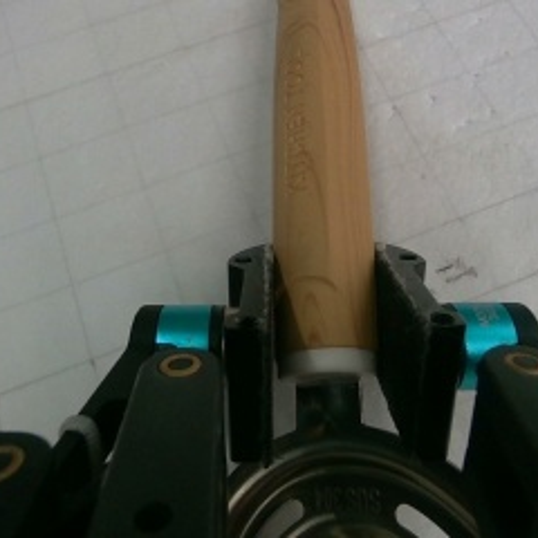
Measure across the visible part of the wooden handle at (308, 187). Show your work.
True size ≈ 1.8 cm
Endpoints: (275, 188), (369, 186)
Size in pixels = √((369 - 275)² + (188 - 186)²) = 94 px
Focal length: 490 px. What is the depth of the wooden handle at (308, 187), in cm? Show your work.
Distance = focal length · true size / size in pixels = 490 · 1.8 / 94 = 9.4 cm
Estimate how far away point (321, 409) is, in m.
0.077
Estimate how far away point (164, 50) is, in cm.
14.3
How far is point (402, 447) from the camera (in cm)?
7.3
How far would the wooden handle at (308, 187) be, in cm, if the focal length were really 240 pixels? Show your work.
Distance = focal length · true size / size in pixels = 240 · 1.8 / 94 = 4.6 cm
